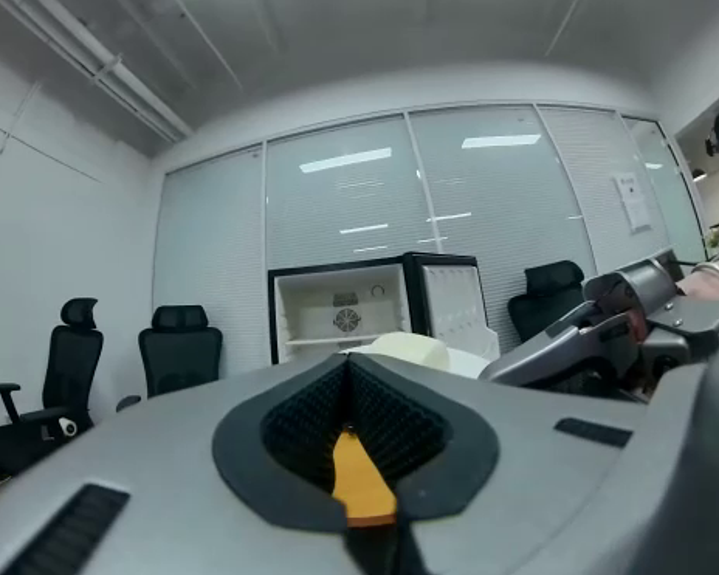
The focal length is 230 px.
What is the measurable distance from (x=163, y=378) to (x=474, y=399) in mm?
1622

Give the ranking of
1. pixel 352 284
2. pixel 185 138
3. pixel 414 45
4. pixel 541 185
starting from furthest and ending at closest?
pixel 185 138
pixel 414 45
pixel 541 185
pixel 352 284

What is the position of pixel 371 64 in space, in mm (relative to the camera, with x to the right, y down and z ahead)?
(124, -1812, 1386)

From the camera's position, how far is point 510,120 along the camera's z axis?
4.138ft

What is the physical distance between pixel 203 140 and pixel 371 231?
1.717 meters

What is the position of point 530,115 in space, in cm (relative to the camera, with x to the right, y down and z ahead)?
(133.0, -122.0, 124.2)

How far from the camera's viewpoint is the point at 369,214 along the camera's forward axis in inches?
52.68

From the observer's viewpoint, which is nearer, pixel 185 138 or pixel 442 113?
pixel 442 113

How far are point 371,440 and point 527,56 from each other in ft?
9.366

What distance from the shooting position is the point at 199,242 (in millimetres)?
1460

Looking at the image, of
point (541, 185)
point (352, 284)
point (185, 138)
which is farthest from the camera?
point (185, 138)

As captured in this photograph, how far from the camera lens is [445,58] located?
4.328ft

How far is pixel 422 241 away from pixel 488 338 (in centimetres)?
70.2

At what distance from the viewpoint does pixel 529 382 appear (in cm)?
12.6

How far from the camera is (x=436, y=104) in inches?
51.76

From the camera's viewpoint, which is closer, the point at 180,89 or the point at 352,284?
the point at 352,284

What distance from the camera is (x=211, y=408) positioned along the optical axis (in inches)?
2.47

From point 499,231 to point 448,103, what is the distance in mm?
1008

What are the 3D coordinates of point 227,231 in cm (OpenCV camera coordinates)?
(-91.8, -36.2, 143.9)

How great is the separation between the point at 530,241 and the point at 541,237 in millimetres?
84

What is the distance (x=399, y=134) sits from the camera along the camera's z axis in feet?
4.427

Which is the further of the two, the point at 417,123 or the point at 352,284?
the point at 417,123

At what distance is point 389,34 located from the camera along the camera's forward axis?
137.8 centimetres
